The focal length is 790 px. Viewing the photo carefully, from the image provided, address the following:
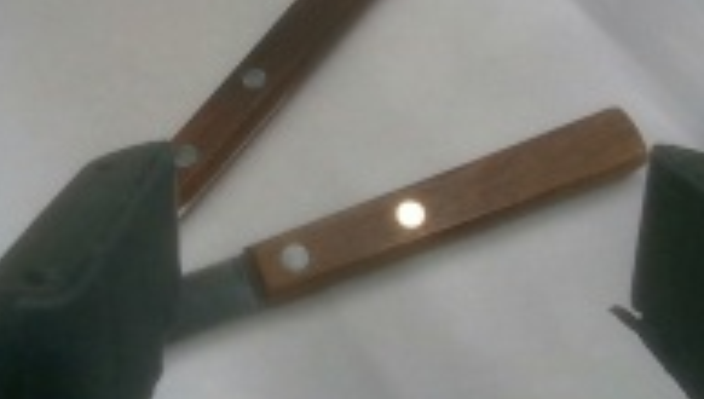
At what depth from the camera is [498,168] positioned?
186mm

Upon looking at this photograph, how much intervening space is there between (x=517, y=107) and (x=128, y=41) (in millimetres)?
105

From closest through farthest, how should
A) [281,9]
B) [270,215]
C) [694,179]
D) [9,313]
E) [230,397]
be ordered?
[9,313], [694,179], [230,397], [270,215], [281,9]

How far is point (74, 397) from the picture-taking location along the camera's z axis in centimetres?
7.0

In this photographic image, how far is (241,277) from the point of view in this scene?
0.172m

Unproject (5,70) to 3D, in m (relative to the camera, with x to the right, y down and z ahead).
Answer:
(-0.091, -0.034, 0.203)

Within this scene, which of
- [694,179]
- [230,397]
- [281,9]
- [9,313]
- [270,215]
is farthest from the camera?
[281,9]

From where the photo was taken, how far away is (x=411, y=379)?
0.171 m

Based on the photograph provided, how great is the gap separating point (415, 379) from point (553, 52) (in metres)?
0.098

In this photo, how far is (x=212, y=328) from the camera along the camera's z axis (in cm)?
17.3

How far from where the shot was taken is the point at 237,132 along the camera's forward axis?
0.187 m

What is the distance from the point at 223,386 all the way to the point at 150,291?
3.32 inches

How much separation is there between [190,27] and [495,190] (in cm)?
9.4

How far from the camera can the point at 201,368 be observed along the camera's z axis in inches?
6.67

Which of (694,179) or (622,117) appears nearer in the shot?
(694,179)

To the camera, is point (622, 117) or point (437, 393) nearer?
point (437, 393)

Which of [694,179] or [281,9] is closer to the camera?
[694,179]

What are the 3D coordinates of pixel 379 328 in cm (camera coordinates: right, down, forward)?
(0.6, 2.8, 17.5)

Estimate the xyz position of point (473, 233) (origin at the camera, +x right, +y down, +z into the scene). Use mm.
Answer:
(28, 8, 187)

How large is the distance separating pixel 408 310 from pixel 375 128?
0.048 metres

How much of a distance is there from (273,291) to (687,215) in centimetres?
9.9

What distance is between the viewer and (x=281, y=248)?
17.4cm

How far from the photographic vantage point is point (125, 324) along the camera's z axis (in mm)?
81
